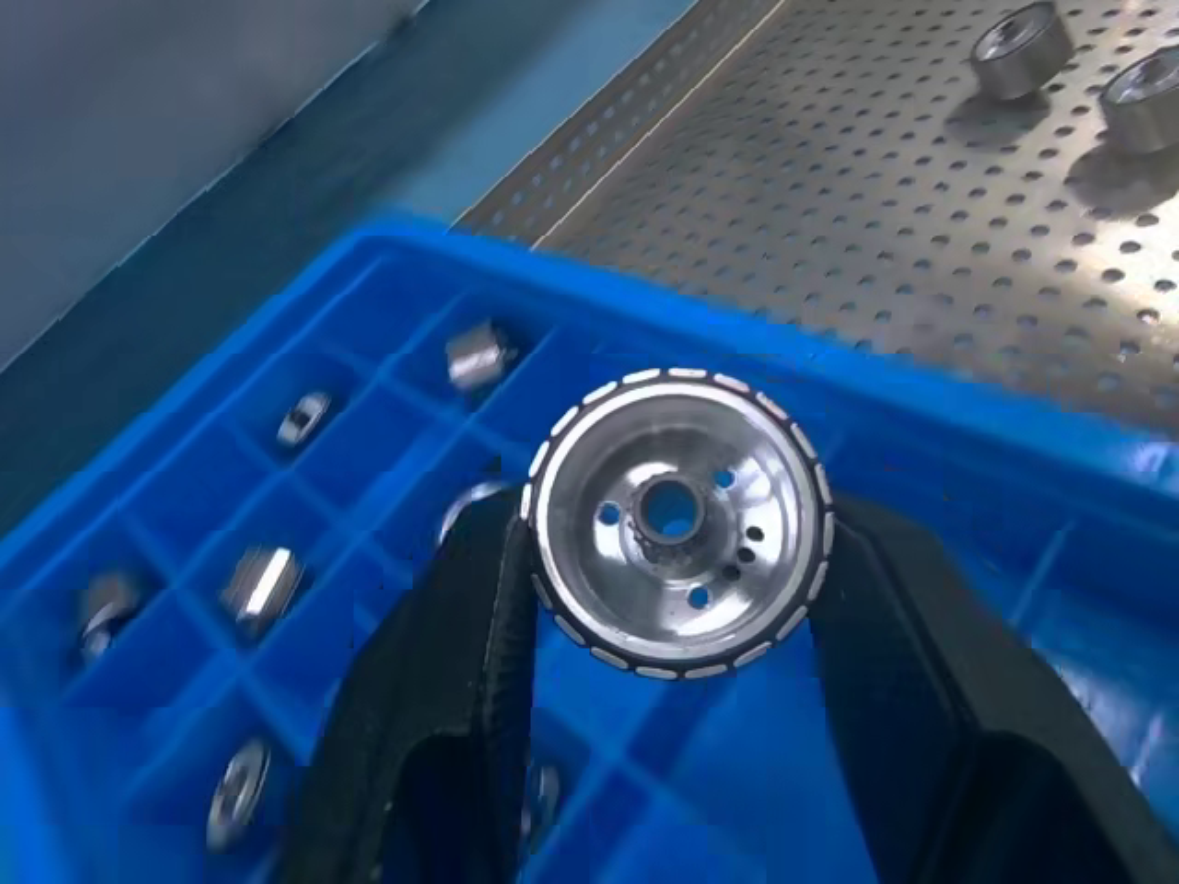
How wide must the gripper open to fit around the short shiny metal roller at column 636, row 584?

1.5 in

